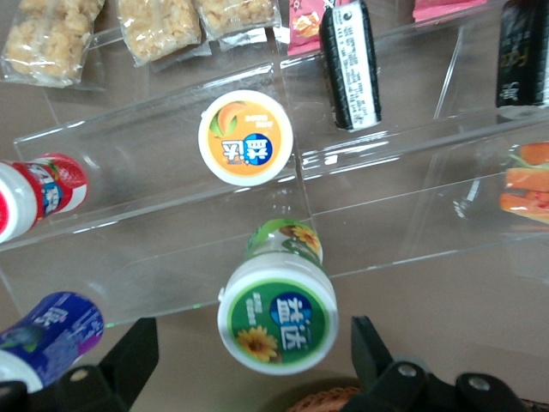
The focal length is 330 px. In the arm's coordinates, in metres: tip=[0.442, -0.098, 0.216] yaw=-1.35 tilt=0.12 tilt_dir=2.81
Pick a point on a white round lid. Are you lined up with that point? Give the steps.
White round lid: at (276, 317)
Spot straight below the gripper: (257, 320)
Gap right in the image ≈ 0.010 m
Gap up in the image ≈ 0.007 m
Image right, in the arm's axes = (cos(yaw), sin(yaw)) = (cos(-1.35), sin(-1.35)) = (0.219, -0.976)
Image up, in the arm's axes = (-sin(yaw), cos(yaw)) = (0.976, 0.219)
Move = gap right × image right + gap up × image up = 0.010 × (0.219, -0.976) + 0.007 × (0.976, 0.219) = (0.009, -0.008) m
Goal = tip + move = (0.442, -0.098) + (0.009, -0.008) = (0.451, -0.106) m
Distance to move = √(0.009² + (-0.008)²) = 0.012 m
Lined up (within 0.02 m)? 0.012 < 0.02, so yes
